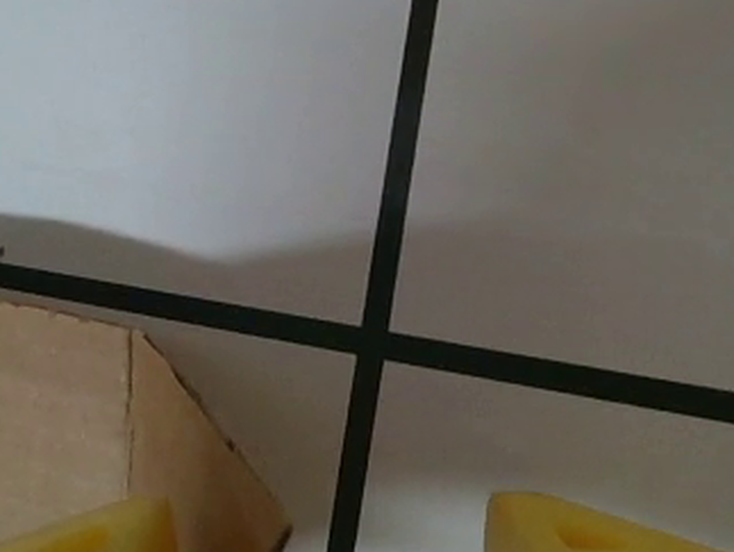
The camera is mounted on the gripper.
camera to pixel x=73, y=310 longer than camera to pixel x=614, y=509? Yep.
